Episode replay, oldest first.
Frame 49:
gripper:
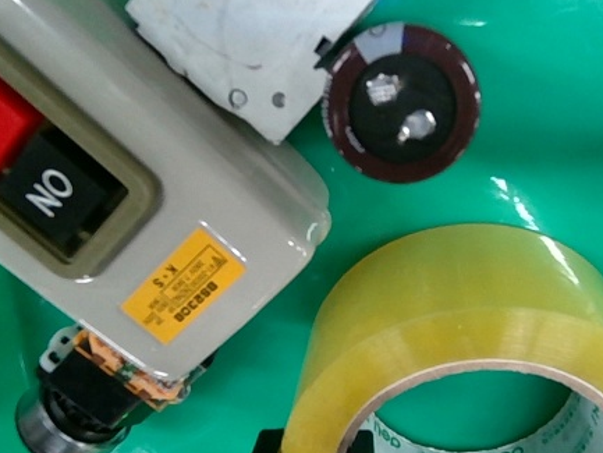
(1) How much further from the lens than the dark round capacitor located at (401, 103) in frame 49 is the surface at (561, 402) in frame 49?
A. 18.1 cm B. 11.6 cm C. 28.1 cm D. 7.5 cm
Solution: D. 7.5 cm
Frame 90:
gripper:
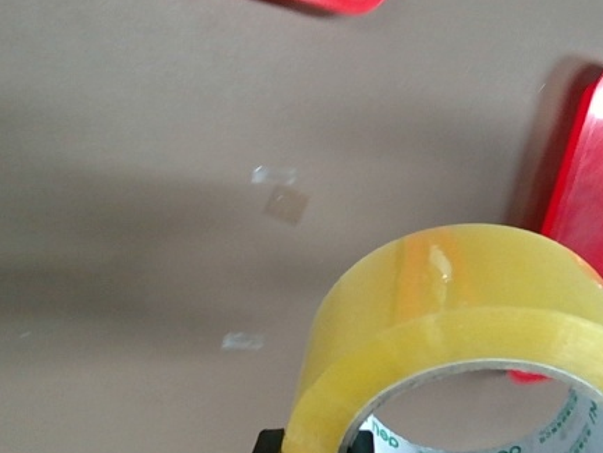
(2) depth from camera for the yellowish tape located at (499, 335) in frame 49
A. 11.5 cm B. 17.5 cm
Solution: A. 11.5 cm
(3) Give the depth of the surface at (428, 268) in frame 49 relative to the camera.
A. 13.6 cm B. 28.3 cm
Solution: A. 13.6 cm
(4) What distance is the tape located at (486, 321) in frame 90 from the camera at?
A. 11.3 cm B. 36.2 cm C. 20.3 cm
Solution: A. 11.3 cm
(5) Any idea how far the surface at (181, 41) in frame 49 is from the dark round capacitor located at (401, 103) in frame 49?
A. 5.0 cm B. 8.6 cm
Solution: A. 5.0 cm
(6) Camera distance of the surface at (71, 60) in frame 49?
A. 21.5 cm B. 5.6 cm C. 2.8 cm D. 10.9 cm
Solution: D. 10.9 cm
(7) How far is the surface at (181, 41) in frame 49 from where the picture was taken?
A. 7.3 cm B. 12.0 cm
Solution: B. 12.0 cm
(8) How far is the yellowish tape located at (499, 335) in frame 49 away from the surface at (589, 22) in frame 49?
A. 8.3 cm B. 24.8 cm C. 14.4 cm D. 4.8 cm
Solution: A. 8.3 cm
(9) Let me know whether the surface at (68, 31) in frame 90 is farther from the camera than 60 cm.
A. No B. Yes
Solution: A. No
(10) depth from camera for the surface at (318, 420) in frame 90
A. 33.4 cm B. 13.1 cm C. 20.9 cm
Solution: B. 13.1 cm
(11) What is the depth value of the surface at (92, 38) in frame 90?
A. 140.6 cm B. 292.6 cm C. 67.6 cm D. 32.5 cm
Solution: D. 32.5 cm
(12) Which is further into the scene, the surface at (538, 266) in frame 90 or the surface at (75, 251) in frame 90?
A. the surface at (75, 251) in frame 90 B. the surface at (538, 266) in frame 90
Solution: A. the surface at (75, 251) in frame 90
